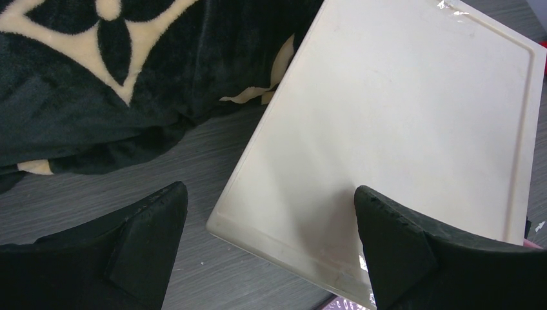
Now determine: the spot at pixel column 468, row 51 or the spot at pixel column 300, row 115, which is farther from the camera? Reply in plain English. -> Given the spot at pixel column 468, row 51 and the spot at pixel column 300, row 115, the farther one from the lens is the spot at pixel column 468, row 51.
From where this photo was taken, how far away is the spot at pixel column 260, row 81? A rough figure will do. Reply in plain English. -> Measured from the camera, the spot at pixel column 260, row 81 is 34 cm away.
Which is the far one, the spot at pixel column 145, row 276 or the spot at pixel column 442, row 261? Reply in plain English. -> Between the spot at pixel column 145, row 276 and the spot at pixel column 442, row 261, the object deeper in the scene is the spot at pixel column 145, row 276.
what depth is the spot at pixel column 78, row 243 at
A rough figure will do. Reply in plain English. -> The distance from the camera to the spot at pixel column 78, row 243 is 7 cm.
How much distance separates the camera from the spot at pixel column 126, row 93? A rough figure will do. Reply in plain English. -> Along the camera's viewing axis, the spot at pixel column 126, row 93 is 26 cm out.
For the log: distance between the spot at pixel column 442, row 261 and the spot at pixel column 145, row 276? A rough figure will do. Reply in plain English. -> The spot at pixel column 145, row 276 lies at a distance from the spot at pixel column 442, row 261 of about 10 cm.
